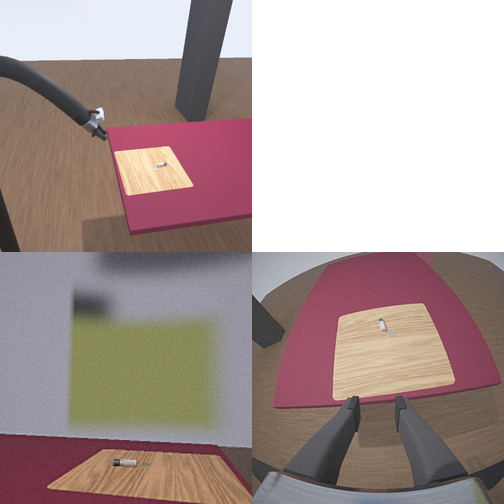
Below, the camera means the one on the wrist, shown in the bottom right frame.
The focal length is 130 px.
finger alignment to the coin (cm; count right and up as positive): [3.6, 6.5]
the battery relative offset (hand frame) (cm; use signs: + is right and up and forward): [0.7, 9.5, 31.2]
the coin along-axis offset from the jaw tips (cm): 29.8
